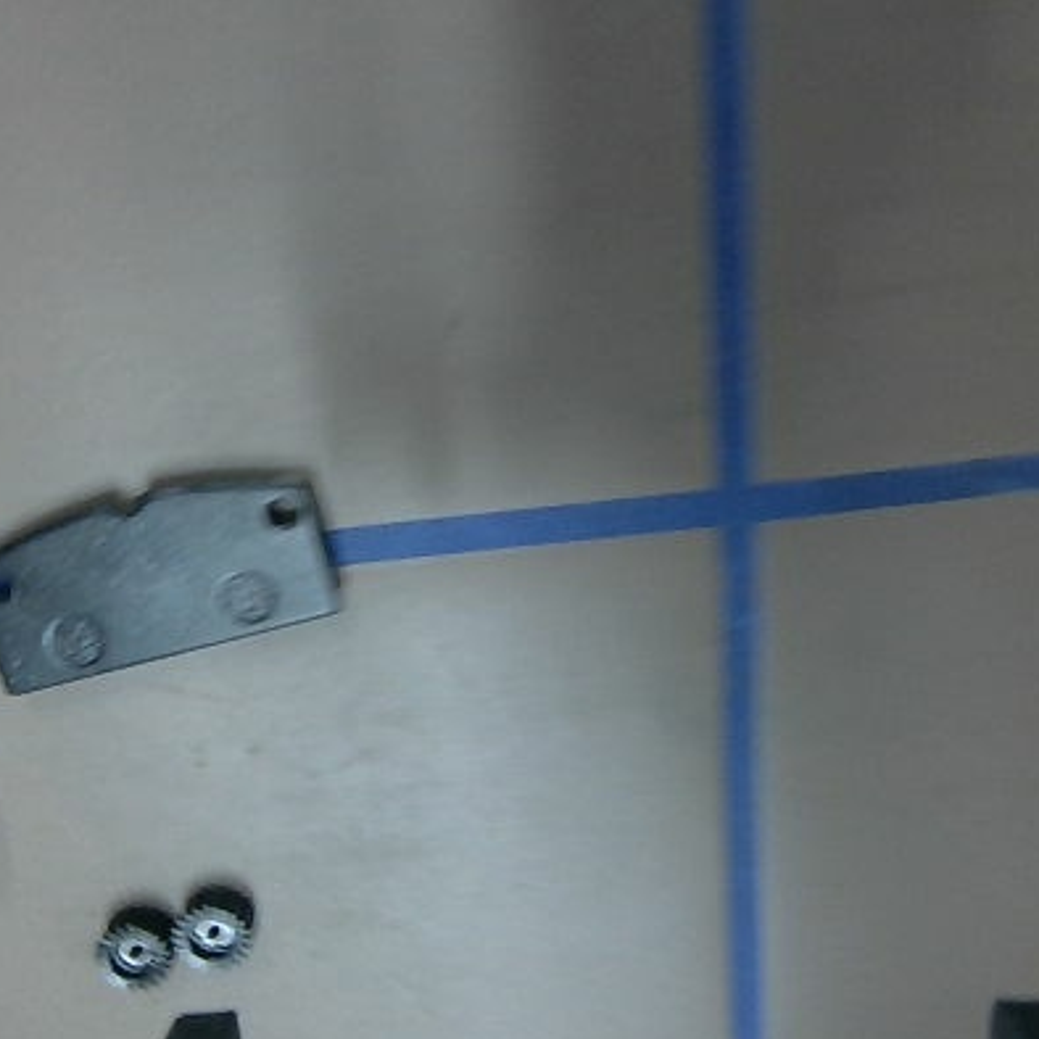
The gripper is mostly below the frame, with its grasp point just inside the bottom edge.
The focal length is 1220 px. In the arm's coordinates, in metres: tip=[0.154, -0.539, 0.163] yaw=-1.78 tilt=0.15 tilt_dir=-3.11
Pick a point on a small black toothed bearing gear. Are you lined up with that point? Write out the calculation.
Small black toothed bearing gear: at (217, 924)
Going straight down, the gripper lands at: (539, 645)
Error right in the image ≈ -0.092 m
Error up in the image ≈ -0.080 m
Image right, in the arm's axes = (cos(yaw), sin(yaw)) = (cos(-1.78), sin(-1.78)) = (-0.208, -0.978)
Image up, in the arm's axes = (-sin(yaw), cos(yaw)) = (0.978, -0.208)
Move = error right · image right + error up · image up = -0.092 · (-0.208, -0.978) + (-0.080) · (0.978, -0.208) = (-0.059, 0.107) m
Goal = tip + move = (0.154, -0.539) + (-0.059, 0.107) = (0.095, -0.432) m
Length of the move = √((-0.059)² + 0.107²) = 0.122 m
Lined up (within 0.02 m)? 0.122 ≥ 0.02, so no
